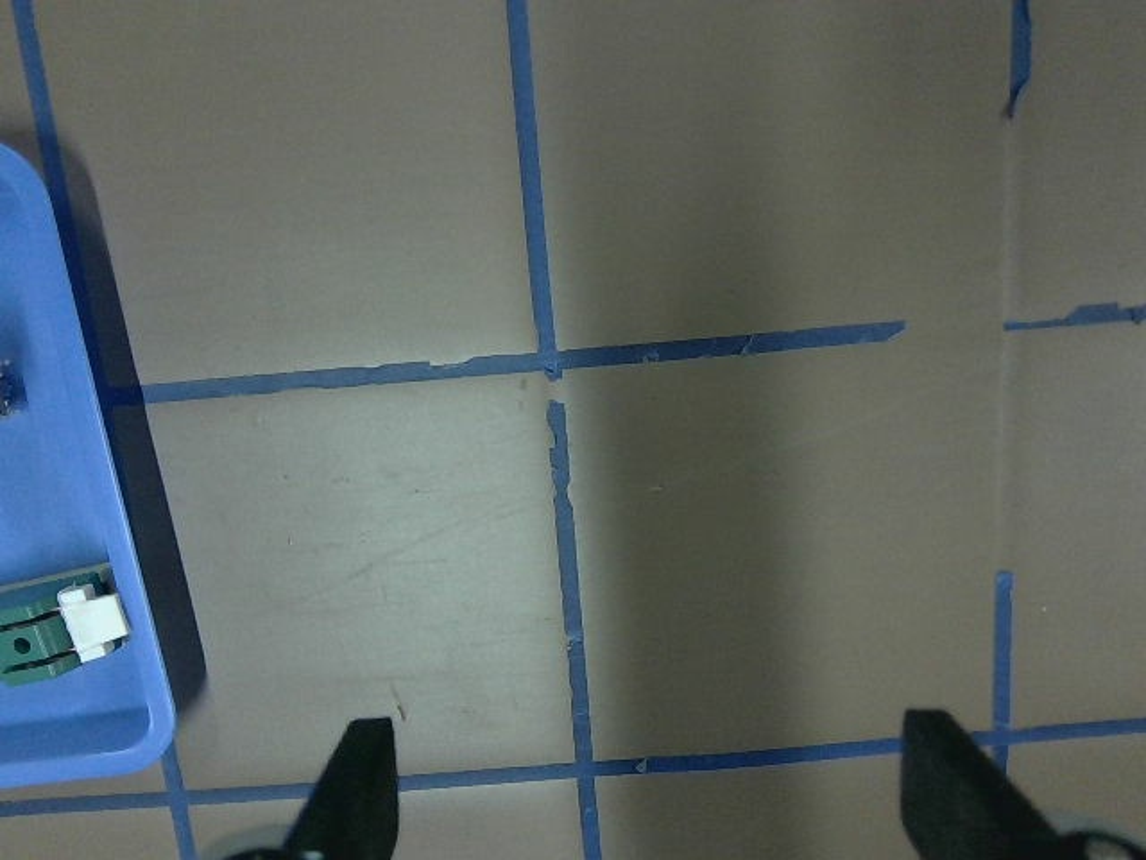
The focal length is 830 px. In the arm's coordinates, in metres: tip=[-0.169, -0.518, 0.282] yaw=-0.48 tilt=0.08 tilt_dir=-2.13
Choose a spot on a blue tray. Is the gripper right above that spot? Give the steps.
Blue tray: pixel (97, 721)
Spot straight below the gripper: (604, 442)
Error right in the image ≈ -0.291 m
Error up in the image ≈ -0.162 m
Image right, in the arm's axes = (cos(yaw), sin(yaw)) = (cos(-0.48), sin(-0.48)) = (0.887, -0.462)
Image up, in the arm's axes = (-sin(yaw), cos(yaw)) = (0.462, 0.887)
Move = error right × image right + error up × image up = -0.291 × (0.887, -0.462) + (-0.162) × (0.462, 0.887) = (-0.333, -0.009) m
Target = tip + move = (-0.169, -0.518) + (-0.333, -0.009) = (-0.502, -0.527) m
Distance to move = √((-0.333)² + (-0.009)²) = 0.333 m
Lined up (within 0.02 m)? 0.333 ≥ 0.02, so no
